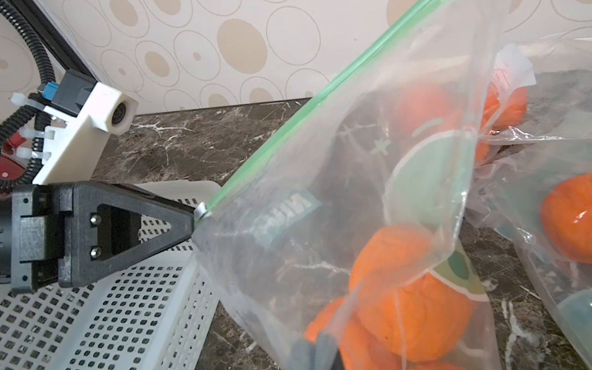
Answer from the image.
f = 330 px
What depth does the camera see point (277,81) at? Round it.
68 cm

Compare the depth of point (247,28) and point (20,85). Which is farther?
point (20,85)

Range to point (134,169)? Round it.
68 cm

